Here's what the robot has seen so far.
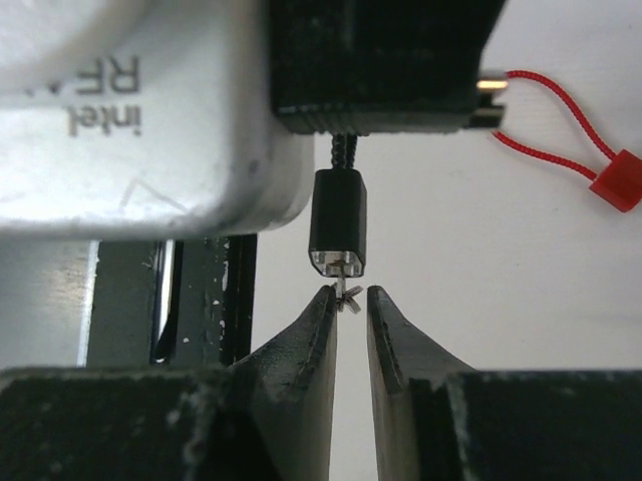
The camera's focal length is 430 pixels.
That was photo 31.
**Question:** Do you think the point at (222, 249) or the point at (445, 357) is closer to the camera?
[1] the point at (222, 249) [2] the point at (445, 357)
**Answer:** 2

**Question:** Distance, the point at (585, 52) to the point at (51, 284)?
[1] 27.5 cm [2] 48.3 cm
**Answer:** 2

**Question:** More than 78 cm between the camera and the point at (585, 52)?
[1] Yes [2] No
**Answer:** 2

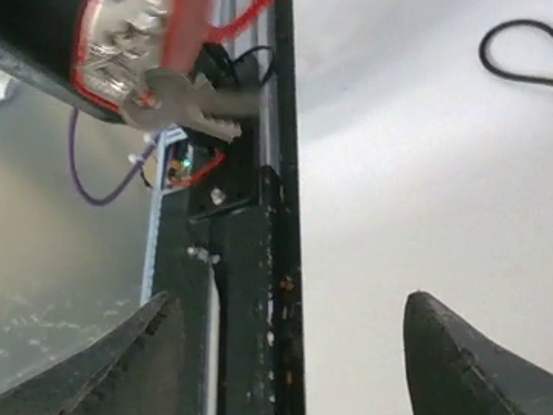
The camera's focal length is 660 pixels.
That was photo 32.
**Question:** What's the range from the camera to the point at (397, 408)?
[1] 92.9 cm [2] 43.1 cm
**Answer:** 2

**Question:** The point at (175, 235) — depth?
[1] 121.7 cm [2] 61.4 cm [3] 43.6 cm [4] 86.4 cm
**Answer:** 2

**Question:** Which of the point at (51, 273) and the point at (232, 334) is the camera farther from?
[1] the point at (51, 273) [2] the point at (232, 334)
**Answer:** 1

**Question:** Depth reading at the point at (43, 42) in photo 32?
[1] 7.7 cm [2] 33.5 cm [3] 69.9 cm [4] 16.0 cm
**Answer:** 4

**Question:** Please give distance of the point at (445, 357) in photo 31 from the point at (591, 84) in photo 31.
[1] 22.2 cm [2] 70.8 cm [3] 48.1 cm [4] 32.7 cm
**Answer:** 4

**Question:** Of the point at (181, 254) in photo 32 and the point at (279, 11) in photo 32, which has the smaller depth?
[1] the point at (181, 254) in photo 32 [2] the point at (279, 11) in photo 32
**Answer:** 1

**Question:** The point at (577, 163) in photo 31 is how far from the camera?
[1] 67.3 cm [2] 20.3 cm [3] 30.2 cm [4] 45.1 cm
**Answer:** 3

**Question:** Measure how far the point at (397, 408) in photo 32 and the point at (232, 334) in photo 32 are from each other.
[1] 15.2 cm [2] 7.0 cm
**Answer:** 1

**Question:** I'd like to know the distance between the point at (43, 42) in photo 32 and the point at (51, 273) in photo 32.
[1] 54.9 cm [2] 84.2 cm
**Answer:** 1

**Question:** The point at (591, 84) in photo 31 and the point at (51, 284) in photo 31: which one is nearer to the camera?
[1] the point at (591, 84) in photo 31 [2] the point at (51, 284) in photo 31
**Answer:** 1

